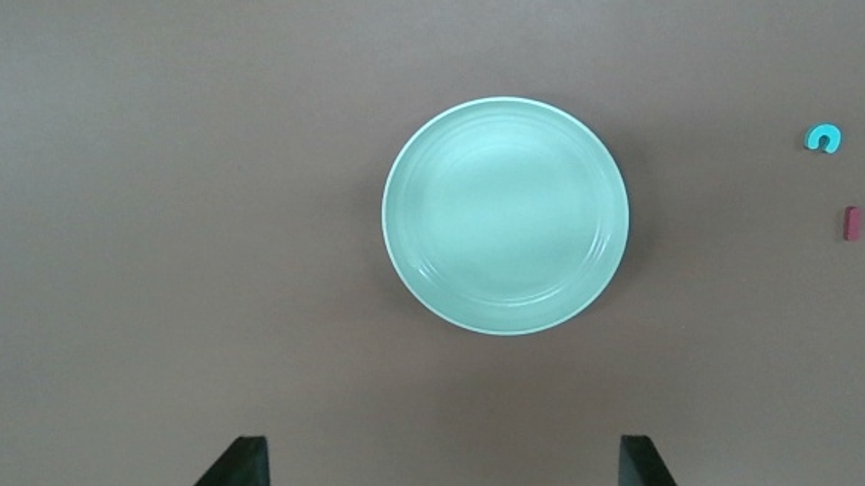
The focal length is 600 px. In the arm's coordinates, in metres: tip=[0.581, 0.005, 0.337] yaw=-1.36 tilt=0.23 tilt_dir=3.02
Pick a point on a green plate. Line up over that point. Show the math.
Green plate: at (506, 203)
Going straight down, the gripper lands at: (500, 177)
Offset right in the picture ≈ 0.005 m
Offset up in the picture ≈ -0.021 m
Picture right, in the arm's axes = (cos(yaw), sin(yaw)) = (cos(-1.36), sin(-1.36)) = (0.209, -0.978)
Picture up, in the arm's axes = (-sin(yaw), cos(yaw)) = (0.978, 0.209)
Move = offset right × picture right + offset up × picture up = 0.005 × (0.209, -0.978) + (-0.021) × (0.978, 0.209) = (-0.019, -0.009) m
New position = tip + move = (0.581, 0.005) + (-0.019, -0.009) = (0.562, -0.004) m
Length of the move = √((-0.019)² + (-0.009)²) = 0.021 m
Already lined up (within 0.02 m)? 0.021 ≥ 0.02, so no
